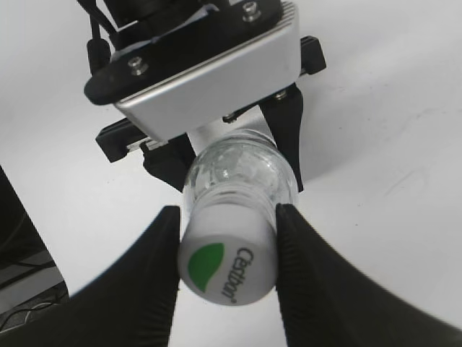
Query: Does the cap at (228,253) fit in 17 millimetres of space side to side? Yes or no?
Result: no
Query: At what distance from the camera does the bottle at (234,271) appear?
Result: around 102 millimetres
Query: Measure the straight-line distance from the cap at (228,253) to the bottle at (234,271).
Result: around 6 millimetres
